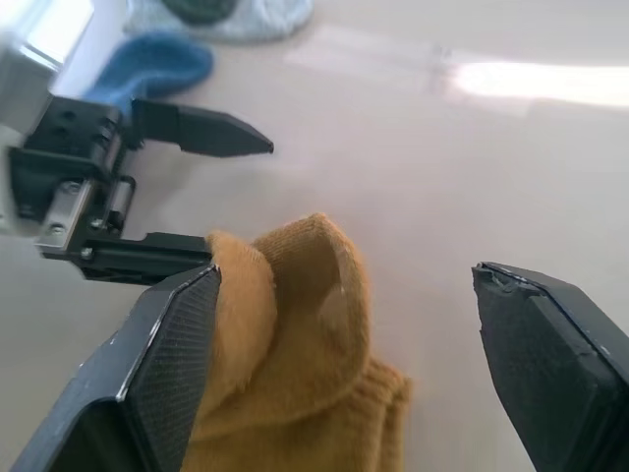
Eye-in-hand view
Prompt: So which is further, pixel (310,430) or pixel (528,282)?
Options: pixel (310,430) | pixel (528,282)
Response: pixel (310,430)

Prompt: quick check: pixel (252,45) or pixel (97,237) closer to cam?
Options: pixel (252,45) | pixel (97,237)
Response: pixel (97,237)

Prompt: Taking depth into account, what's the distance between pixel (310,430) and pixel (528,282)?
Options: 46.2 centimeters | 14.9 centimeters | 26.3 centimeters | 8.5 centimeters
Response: 8.5 centimeters

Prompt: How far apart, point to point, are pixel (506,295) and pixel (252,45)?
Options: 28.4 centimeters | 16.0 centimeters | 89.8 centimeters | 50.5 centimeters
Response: 28.4 centimeters

